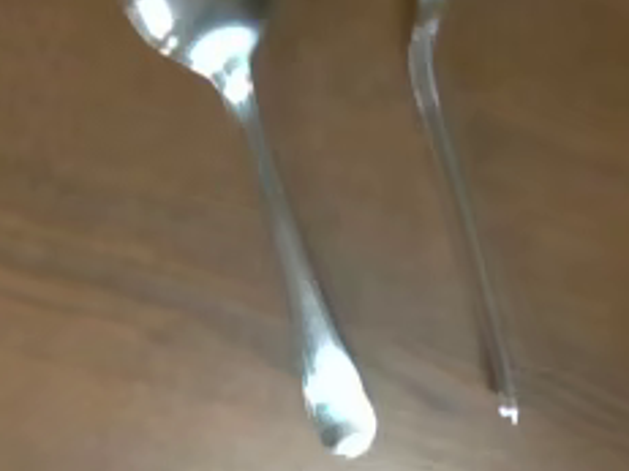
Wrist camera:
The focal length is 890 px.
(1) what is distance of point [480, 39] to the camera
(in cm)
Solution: About 26.6 cm
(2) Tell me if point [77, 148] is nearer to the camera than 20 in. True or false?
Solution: True
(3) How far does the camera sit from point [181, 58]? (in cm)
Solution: About 25.4 cm
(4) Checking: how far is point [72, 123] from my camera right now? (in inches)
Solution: About 9.9 in
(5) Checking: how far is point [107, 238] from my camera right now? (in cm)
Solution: About 26.1 cm
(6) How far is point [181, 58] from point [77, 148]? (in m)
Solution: About 0.039 m
